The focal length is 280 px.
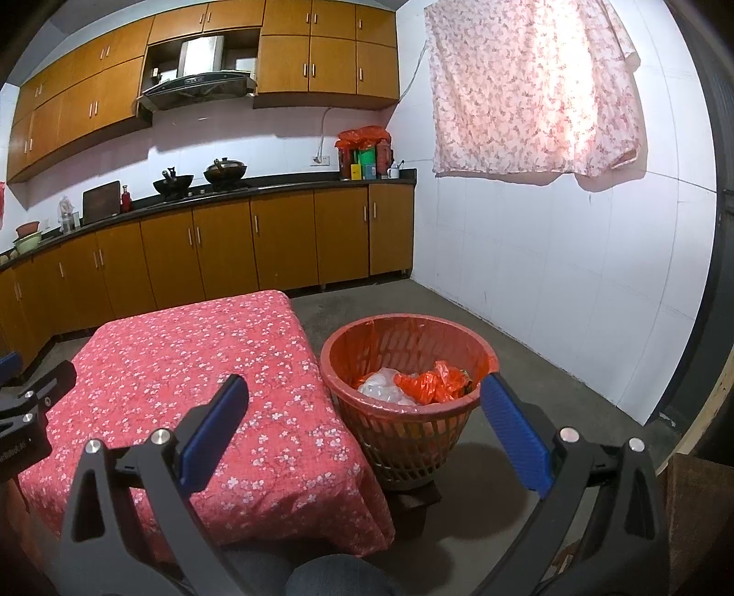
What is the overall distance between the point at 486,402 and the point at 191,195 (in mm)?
1990

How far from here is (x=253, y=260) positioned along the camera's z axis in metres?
1.707

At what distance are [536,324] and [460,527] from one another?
1.010m

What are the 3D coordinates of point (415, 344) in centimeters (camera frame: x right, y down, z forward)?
(10.2, 9.3, 56.4)

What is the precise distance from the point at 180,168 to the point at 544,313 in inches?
102.73

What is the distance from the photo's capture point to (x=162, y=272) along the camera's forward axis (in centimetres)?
147.1

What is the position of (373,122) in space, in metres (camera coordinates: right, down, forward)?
(0.069, -1.581, 2.179)

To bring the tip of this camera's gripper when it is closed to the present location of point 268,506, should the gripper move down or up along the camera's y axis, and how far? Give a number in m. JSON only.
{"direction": "down", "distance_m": 0.164}

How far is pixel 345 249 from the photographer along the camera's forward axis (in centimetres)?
193.5

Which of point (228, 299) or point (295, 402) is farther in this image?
point (228, 299)

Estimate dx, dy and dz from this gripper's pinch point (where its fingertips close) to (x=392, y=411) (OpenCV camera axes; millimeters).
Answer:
(31, 95, 183)

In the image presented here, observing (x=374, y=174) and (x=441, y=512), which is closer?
(x=441, y=512)

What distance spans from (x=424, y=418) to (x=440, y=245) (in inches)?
64.90

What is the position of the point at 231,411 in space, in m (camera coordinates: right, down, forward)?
(-0.051, 0.043, 0.093)

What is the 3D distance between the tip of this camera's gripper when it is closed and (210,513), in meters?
0.235

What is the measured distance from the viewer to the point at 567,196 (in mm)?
904

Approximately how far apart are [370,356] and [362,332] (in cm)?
5.9

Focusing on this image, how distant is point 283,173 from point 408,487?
2255 mm

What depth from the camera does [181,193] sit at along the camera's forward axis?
1.568 m

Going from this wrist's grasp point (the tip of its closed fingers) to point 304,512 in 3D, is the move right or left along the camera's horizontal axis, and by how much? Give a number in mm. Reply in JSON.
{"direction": "left", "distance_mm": 64}

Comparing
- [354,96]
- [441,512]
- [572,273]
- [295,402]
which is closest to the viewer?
[295,402]

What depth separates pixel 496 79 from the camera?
0.986 m

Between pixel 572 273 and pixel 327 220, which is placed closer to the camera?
pixel 572 273

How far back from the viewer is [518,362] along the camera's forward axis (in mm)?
1168

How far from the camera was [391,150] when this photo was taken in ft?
6.954

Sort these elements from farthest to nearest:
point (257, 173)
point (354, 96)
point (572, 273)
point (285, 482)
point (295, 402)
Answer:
point (257, 173)
point (354, 96)
point (572, 273)
point (295, 402)
point (285, 482)

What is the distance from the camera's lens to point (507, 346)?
4.256 ft
